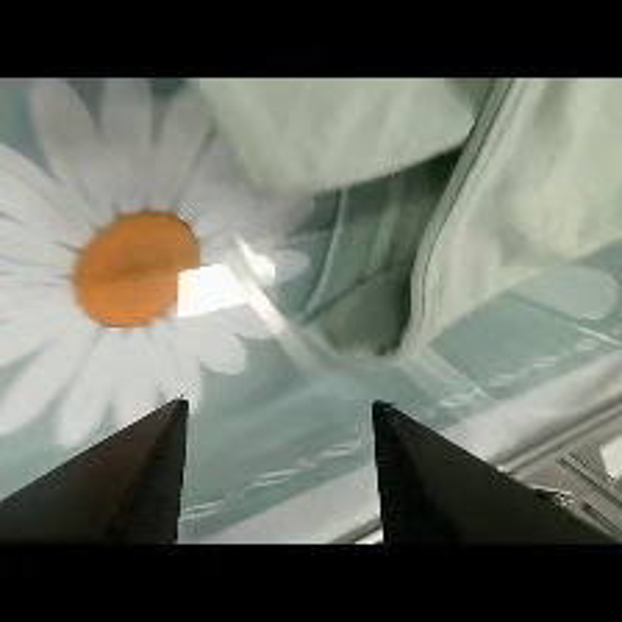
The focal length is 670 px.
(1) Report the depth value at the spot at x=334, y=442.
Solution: 302mm
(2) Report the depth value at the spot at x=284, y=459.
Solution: 288mm
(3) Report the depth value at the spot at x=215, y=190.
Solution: 206mm
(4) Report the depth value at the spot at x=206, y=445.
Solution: 257mm
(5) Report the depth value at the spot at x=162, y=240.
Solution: 202mm
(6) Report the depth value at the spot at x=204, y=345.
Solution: 232mm
